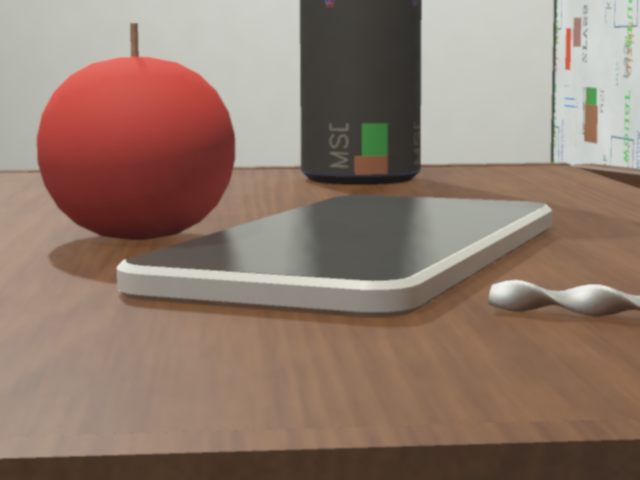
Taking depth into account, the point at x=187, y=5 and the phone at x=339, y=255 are 3.5 m apart.
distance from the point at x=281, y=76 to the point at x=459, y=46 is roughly 0.5 m
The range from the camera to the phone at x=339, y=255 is 0.3 m.
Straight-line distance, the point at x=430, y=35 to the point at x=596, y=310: 3.2 m.
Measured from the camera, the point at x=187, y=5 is 3.7 m away.
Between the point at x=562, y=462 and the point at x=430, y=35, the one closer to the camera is the point at x=562, y=462.
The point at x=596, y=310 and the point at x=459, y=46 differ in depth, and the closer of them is the point at x=596, y=310.
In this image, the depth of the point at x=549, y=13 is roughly 3.3 m.
